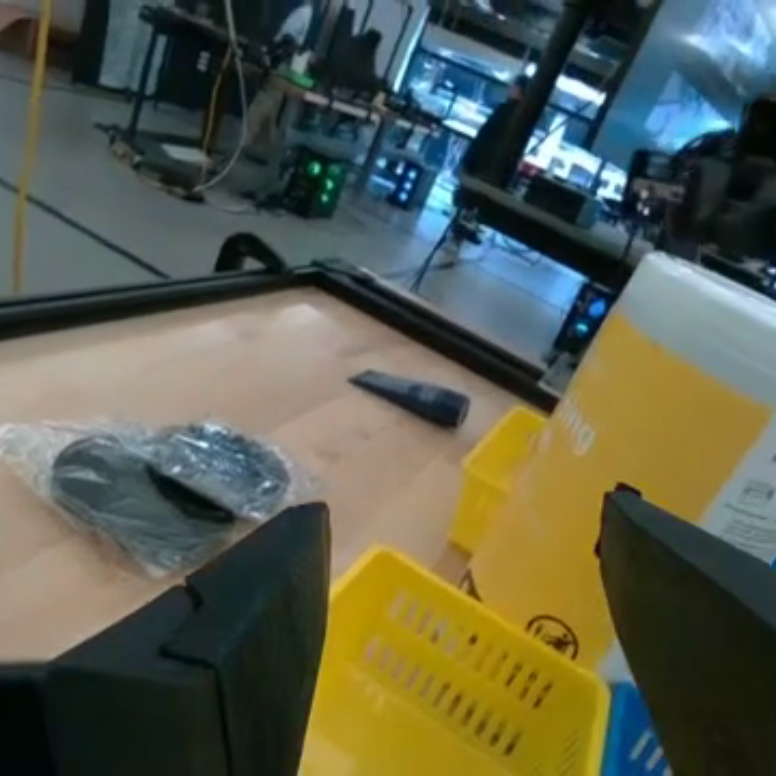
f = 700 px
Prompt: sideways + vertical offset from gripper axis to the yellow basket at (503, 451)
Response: right 63 mm / down 146 mm

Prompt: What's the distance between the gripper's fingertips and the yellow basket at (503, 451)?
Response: roughly 380 mm

